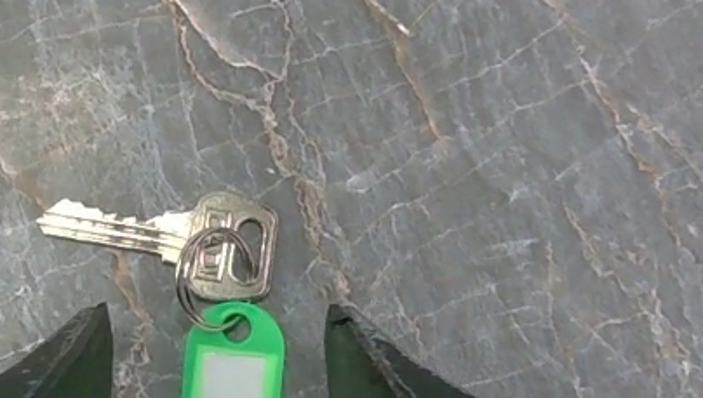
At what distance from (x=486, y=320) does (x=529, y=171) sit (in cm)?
4.0

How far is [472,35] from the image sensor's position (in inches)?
7.90

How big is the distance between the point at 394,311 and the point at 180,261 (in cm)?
5.3

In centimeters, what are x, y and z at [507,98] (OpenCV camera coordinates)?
(3.8, -2.5, 20.1)

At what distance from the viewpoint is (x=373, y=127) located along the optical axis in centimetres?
18.8

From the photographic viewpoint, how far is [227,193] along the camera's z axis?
173mm

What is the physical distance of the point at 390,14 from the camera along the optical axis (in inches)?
7.62

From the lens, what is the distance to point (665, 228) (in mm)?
212

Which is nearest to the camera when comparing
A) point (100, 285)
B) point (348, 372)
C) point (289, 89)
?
point (348, 372)

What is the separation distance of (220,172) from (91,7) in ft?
0.16

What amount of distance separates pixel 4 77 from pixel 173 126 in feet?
0.13

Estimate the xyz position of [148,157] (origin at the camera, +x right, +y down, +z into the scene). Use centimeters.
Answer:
(-4.6, -1.0, 16.7)

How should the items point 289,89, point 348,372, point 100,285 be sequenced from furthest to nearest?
1. point 289,89
2. point 100,285
3. point 348,372

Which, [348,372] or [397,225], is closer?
[348,372]

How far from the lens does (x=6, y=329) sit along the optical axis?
5.95 inches

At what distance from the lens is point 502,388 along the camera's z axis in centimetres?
18.9

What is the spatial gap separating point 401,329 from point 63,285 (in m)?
0.08

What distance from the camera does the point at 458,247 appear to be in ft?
0.63

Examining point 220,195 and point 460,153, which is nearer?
point 220,195

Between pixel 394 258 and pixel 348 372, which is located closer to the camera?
pixel 348 372

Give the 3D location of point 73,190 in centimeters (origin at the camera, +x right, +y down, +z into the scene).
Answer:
(-6.2, -0.2, 16.0)

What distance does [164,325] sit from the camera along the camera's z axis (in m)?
0.16
